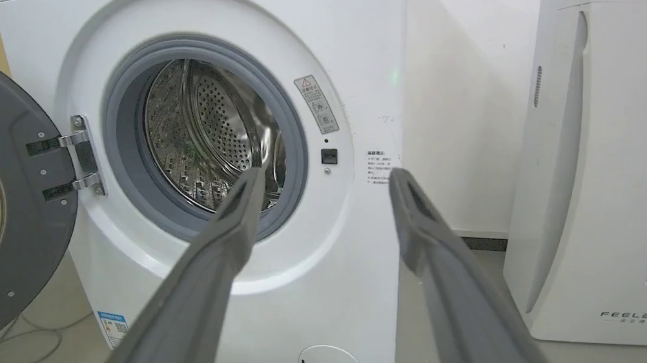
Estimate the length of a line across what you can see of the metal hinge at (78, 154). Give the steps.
True size ~ 11.0 cm
Edges: (70, 122), (87, 188)
Size in pixels = sqrt((87 - 70)**2 + (188 - 122)**2) = 68 px
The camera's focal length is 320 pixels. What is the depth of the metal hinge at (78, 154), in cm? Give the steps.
Distance from the camera = focal length * true size / size in pixels = 320 * 11.0 / 68 = 51.8 cm
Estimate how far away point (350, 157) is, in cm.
43.1
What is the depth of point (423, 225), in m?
0.082
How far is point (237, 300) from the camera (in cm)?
54.2
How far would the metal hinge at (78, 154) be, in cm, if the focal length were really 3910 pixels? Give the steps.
Distance from the camera = focal length * true size / size in pixels = 3910 * 11.0 / 68 = 632.5 cm
